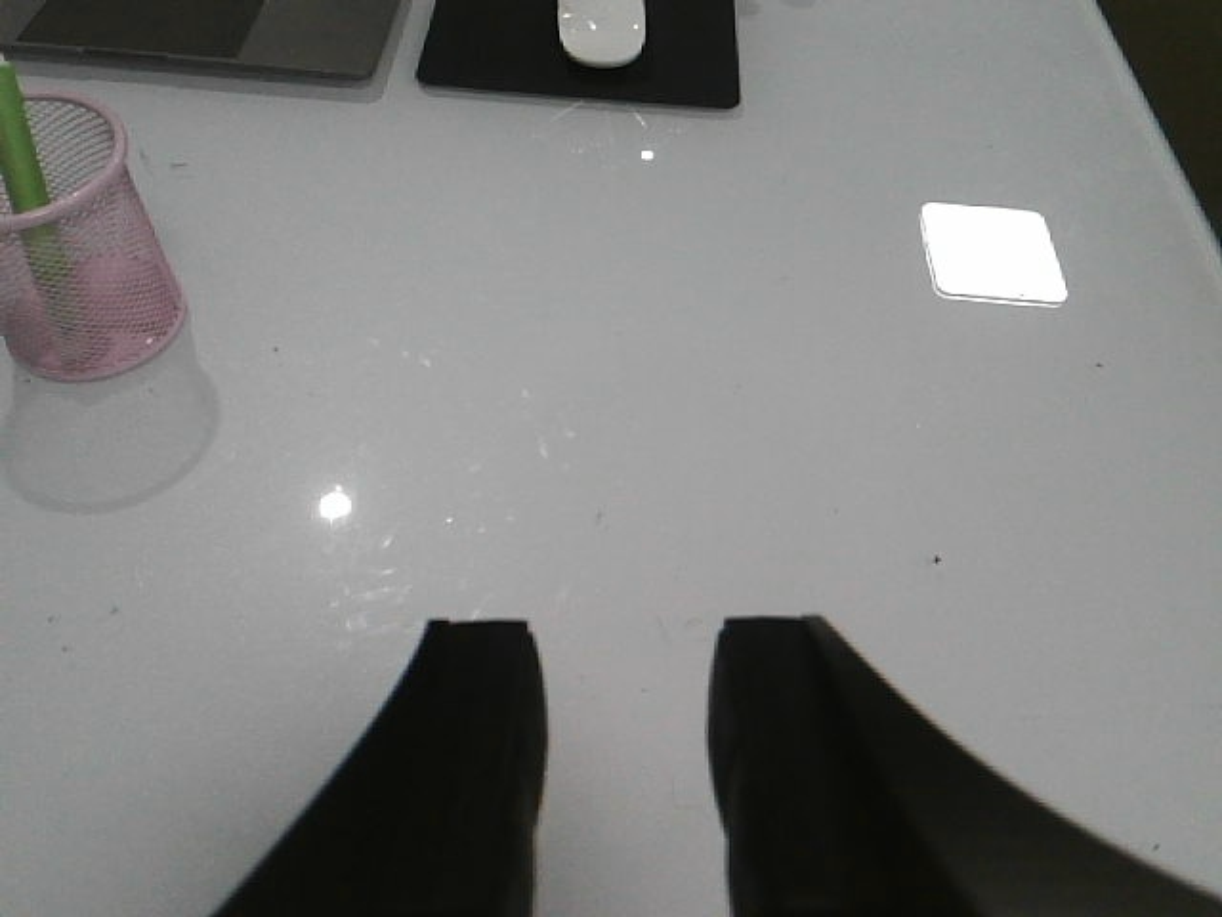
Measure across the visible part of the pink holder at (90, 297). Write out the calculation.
Real size ≈ 12.3 cm
Edges: (92, 102), (92, 379)
Size in pixels = 379 − 102 = 277 px
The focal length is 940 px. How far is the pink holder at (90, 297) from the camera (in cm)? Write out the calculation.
Depth = focal length × real size ÷ size in pixels = 940 × 12.3 ÷ 277 = 41.7 cm
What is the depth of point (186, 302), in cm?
47.9
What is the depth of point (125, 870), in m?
0.326
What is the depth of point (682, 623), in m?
0.393
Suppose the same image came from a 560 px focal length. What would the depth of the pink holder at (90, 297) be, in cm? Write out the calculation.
Depth = focal length × real size ÷ size in pixels = 560 × 12.3 ÷ 277 = 24.9 cm
